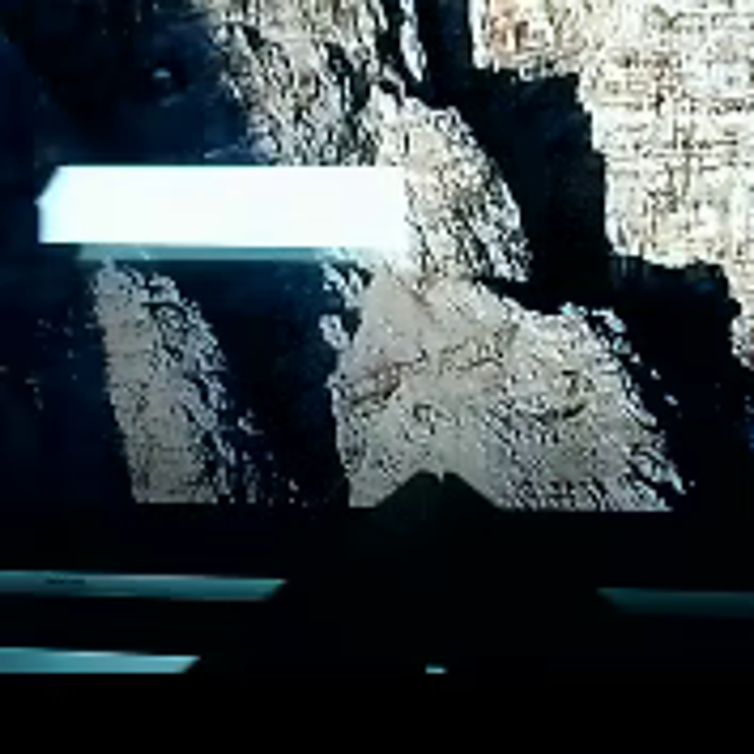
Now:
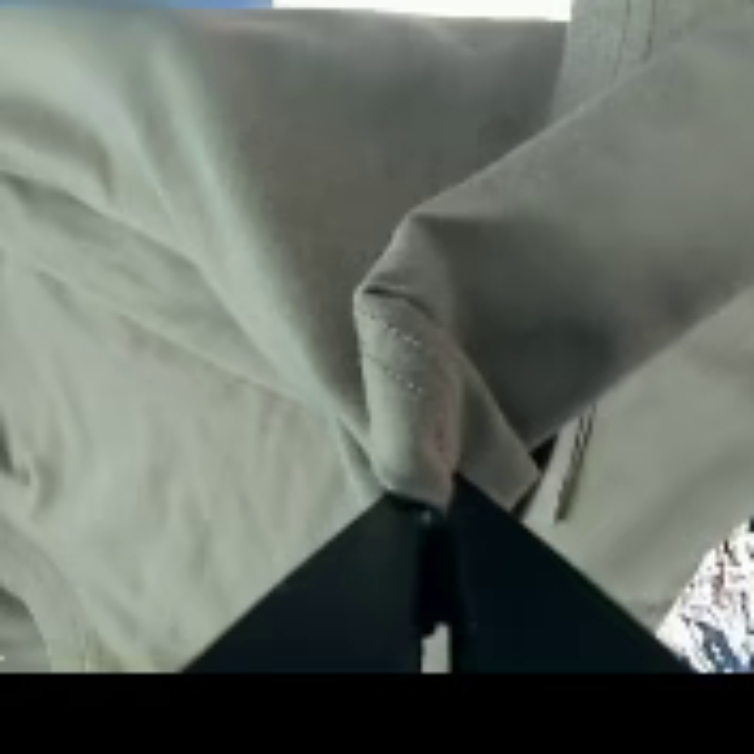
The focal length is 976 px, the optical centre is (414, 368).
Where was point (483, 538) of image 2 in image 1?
on the gripper
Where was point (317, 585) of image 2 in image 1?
on the gripper
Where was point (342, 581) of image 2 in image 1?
on the gripper
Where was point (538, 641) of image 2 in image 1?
on the gripper
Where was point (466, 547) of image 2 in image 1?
on the gripper
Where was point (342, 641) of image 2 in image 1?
on the gripper
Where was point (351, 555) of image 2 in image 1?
on the gripper
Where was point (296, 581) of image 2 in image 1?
on the gripper
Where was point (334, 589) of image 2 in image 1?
on the gripper
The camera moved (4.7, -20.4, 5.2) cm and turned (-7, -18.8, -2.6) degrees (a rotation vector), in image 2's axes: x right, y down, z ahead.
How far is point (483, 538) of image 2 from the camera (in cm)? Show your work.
In image 1: it moves with the camera, so can't triangulate
Depth by eye ≈ 13.2 cm
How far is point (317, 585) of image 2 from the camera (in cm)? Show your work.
In image 1: it moves with the camera, so can't triangulate
Depth by eye ≈ 11.8 cm
